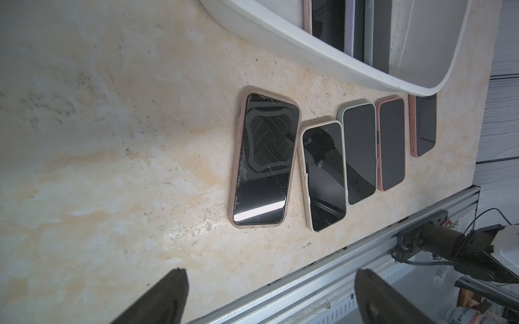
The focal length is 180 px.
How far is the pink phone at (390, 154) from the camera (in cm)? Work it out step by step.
Actual span: about 14.8 cm
Edges: (389, 99), (391, 187)
Apparent span = sqrt((391 - 389)^2 + (187 - 99)^2) = 88 px
Distance from the camera = focal length * actual span / apparent span = 180 * 14.8 / 88 = 30.3 cm
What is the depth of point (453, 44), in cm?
23.4
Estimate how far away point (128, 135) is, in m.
0.166
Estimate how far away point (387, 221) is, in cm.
36.9
